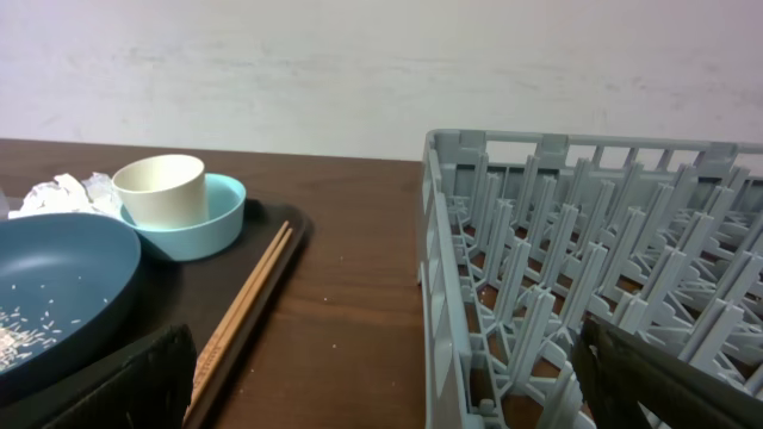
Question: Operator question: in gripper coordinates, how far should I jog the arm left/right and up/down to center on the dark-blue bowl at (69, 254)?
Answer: left: 29 cm, then down: 11 cm

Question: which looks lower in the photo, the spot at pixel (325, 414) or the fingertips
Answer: the spot at pixel (325, 414)

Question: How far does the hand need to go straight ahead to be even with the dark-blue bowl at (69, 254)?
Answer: 24 cm

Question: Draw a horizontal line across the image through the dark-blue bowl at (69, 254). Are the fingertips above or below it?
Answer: below

